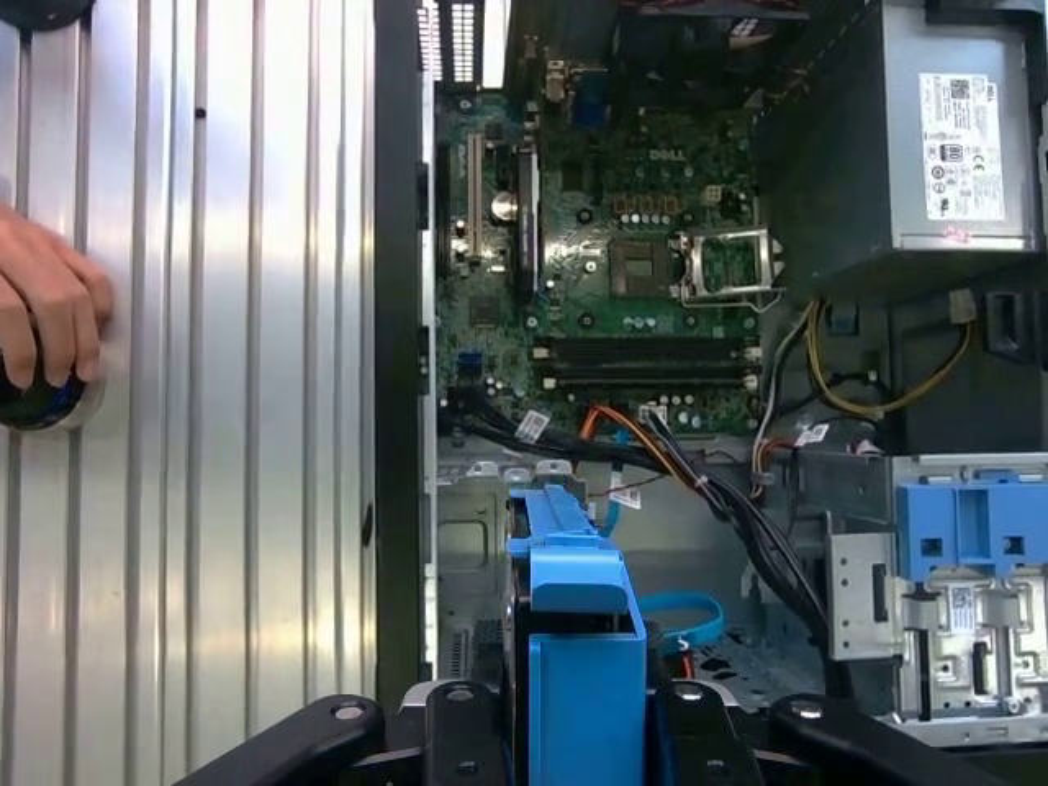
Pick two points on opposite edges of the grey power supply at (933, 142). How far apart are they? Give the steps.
True span ≈ 16.5 cm
Opposite edges: (760, 160), (1032, 133)
Apparent span = sqrt((1032 - 760)^2 + (160 - 133)^2) = 273 px
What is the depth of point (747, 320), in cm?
46.5
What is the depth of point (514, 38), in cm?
39.5
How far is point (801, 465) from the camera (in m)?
0.403
